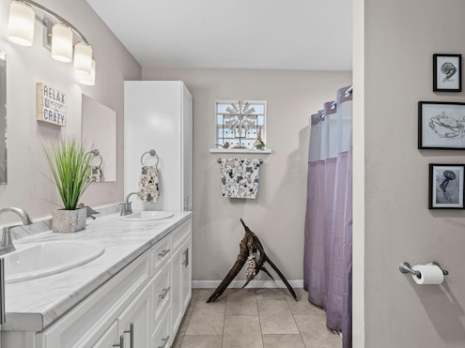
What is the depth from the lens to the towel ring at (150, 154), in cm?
269.5
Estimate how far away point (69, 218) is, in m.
1.558
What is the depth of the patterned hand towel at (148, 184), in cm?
261.1
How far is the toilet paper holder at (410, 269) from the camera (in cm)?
129.4
